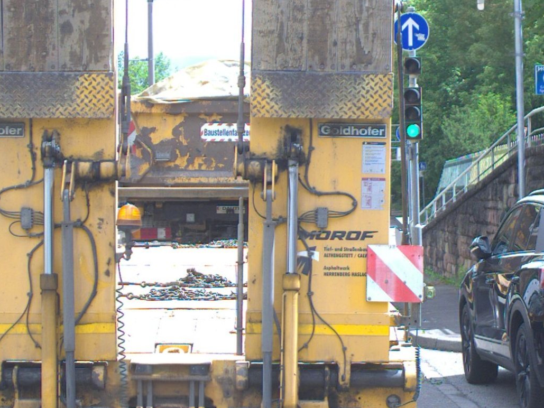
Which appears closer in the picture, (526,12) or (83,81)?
(83,81)

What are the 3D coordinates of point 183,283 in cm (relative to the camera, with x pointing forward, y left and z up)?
(1373, 67, -60)

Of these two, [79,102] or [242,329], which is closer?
[79,102]

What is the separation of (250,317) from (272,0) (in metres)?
2.38

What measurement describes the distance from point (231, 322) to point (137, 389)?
1110 millimetres

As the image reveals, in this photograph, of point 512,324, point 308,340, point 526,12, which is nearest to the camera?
point 308,340

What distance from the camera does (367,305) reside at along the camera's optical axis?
935cm

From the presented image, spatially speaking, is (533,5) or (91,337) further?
(533,5)

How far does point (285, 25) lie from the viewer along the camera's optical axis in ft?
29.3

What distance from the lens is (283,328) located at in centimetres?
890

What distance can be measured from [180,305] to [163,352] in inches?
73.0

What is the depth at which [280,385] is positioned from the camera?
352 inches

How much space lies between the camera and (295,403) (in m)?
8.89

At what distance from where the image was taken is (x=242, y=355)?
935cm

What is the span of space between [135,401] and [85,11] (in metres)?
1.97

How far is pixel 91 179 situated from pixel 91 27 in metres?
0.74

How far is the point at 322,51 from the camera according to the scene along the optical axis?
29.2ft

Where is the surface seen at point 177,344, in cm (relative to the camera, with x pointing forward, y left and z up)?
(966, 50, -74)

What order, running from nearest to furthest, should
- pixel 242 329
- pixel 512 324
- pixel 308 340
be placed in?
pixel 308 340 < pixel 242 329 < pixel 512 324

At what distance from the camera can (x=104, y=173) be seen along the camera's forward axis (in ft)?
29.5

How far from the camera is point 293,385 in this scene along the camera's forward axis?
890 cm

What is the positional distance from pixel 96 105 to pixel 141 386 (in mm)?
1454

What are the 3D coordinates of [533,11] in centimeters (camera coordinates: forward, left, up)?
(2364, -340, 249)
